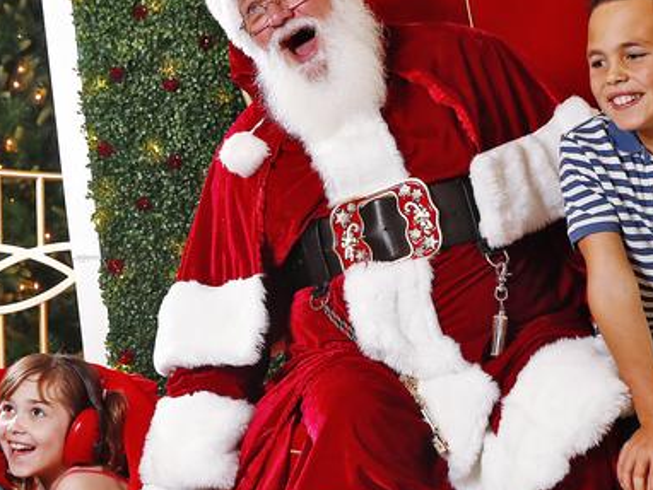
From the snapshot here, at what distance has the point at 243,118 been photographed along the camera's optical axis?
2.55 meters

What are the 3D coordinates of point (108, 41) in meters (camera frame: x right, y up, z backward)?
(-0.65, 0.61, -3.33)

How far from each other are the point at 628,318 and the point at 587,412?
0.18 metres

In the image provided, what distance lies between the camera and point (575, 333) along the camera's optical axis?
2.16 metres

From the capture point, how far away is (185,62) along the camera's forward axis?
3.26m

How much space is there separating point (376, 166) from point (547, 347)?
533 mm

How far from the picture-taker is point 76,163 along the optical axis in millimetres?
3628

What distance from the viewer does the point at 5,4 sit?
15.6 feet

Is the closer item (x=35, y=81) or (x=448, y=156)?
(x=448, y=156)

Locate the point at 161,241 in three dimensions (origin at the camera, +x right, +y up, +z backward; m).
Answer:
(-0.50, 0.01, -3.32)

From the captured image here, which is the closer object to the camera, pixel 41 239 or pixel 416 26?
pixel 416 26

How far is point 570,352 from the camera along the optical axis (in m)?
1.99

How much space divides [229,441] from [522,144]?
33.8 inches

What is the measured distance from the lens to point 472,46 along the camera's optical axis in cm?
244

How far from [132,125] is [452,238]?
1397mm

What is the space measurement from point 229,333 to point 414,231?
1.44 ft

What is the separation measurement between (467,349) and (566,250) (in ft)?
1.13

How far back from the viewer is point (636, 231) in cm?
195

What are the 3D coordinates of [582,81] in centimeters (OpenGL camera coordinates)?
(71, 46, -302)

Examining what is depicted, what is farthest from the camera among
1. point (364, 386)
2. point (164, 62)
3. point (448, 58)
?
point (164, 62)

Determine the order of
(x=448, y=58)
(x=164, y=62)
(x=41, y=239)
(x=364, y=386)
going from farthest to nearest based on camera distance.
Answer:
(x=41, y=239) → (x=164, y=62) → (x=448, y=58) → (x=364, y=386)

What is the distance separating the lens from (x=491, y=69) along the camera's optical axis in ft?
7.99

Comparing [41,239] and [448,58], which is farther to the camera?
[41,239]
